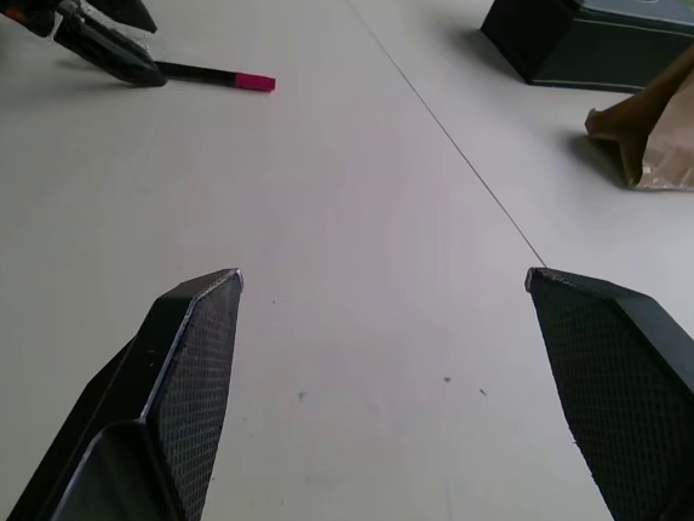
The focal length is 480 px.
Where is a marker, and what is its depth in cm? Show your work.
Pixel: (172, 69)
Edge pixels: (160, 69), (275, 85)
Span in the image = sqrt((275 - 160)^2 + (85 - 69)^2) = 116 px
Physical span ≈ 8.7 cm
Distance from the camera = focal length * physical span / span in the image = 480 * 8.7 / 116 = 36.0 cm
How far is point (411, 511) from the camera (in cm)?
20.2
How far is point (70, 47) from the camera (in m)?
0.310
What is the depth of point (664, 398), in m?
0.061
